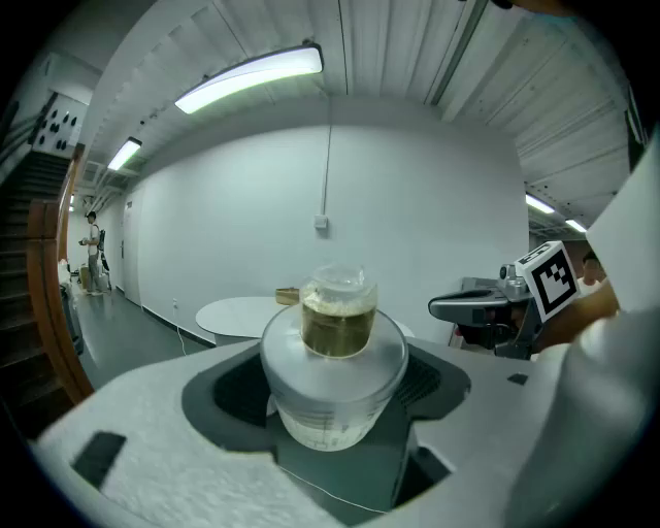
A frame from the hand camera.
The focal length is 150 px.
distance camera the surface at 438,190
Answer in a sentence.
Looking through the camera, the surface at 438,190 is about 980 mm away.

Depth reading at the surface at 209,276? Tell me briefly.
The surface at 209,276 is at a depth of 1281 mm.

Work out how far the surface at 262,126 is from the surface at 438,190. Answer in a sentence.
A string stretched from the surface at 262,126 to the surface at 438,190 would measure 1679 mm.

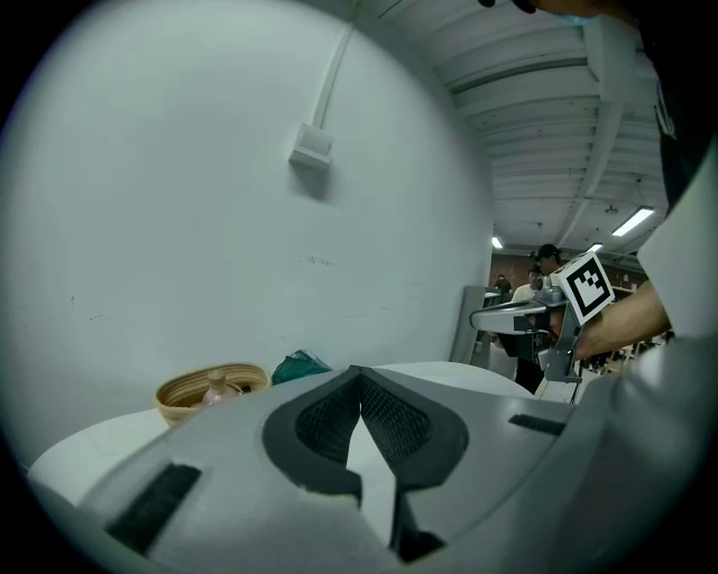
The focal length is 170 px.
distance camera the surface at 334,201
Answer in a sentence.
Looking through the camera, the surface at 334,201 is about 409 mm away.

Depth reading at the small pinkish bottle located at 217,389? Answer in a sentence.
The small pinkish bottle located at 217,389 is at a depth of 216 mm.

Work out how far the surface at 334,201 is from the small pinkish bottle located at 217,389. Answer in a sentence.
A string stretched from the surface at 334,201 to the small pinkish bottle located at 217,389 would measure 482 mm.

